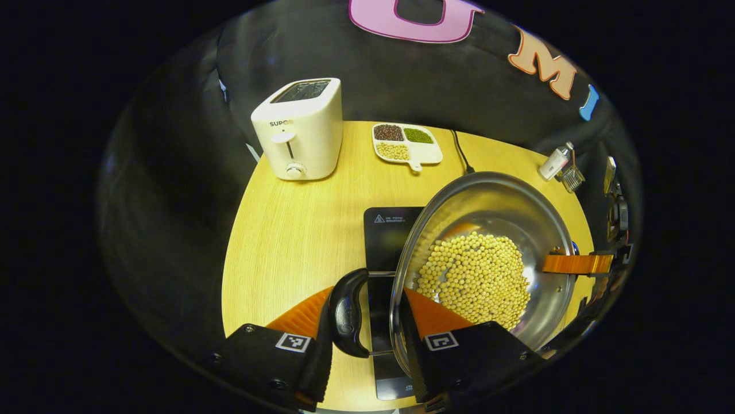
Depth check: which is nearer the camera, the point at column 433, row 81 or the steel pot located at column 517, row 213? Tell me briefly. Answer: Should be the steel pot located at column 517, row 213.
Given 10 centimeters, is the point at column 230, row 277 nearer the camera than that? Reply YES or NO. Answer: NO
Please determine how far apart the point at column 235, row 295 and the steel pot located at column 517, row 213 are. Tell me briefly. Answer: Around 42.8 centimeters, point to point.
